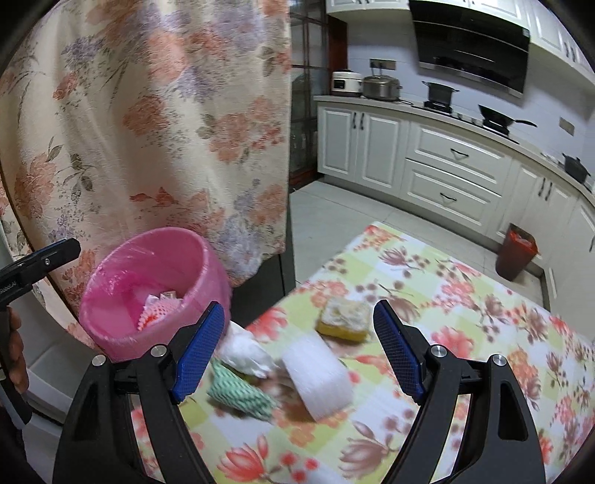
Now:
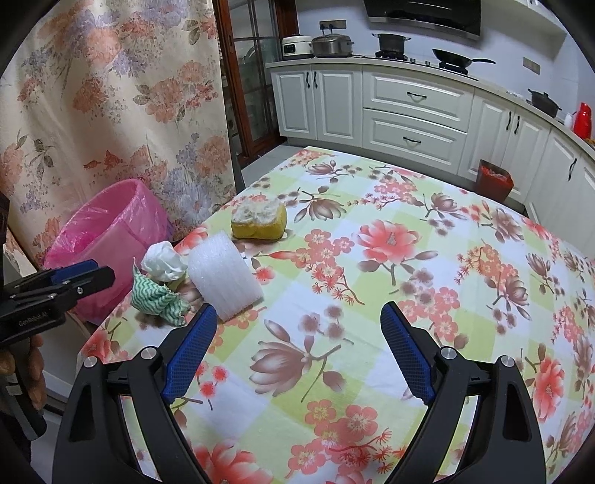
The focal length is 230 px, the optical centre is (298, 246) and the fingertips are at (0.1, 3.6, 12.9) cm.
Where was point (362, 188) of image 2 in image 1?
[432, 288]
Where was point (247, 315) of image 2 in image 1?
[337, 416]
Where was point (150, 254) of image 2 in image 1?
[236, 351]
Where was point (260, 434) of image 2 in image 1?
out of view
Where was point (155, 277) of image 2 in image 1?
[236, 369]
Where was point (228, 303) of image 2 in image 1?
[323, 407]
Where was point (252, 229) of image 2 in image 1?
[341, 332]
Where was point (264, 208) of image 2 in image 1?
[355, 312]
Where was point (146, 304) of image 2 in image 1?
[233, 403]
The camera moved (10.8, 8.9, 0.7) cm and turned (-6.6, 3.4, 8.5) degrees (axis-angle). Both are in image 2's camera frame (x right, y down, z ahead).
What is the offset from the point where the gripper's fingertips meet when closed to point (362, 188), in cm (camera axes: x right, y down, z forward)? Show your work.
Match in image 1: (432, 288)
Lens distortion: too large to triangulate
Estimated depth ≈ 34.5 cm
Right of the camera ≈ 10.0 cm
Down from the camera ≈ -9.1 cm
From the fingertips = (right, down, depth) − fingertips = (10.0, -9.1, 34.5) − (0.1, 3.6, 12.9) = (9.9, -12.7, 21.6) cm
If I closed now, would that point be between the fingertips? no
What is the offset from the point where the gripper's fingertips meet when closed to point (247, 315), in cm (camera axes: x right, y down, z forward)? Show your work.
Match in image 1: (337, 416)
Lens distortion: too large to triangulate
Estimated depth ≈ 21.9 cm
Right of the camera ≈ -5.1 cm
Down from the camera ≈ 6.9 cm
From the fingertips = (right, down, depth) − fingertips = (-5.1, 6.9, 21.9) − (0.1, 3.6, 12.9) = (-5.2, 3.3, 9.0) cm
If I closed now, would that point be between the fingertips? no
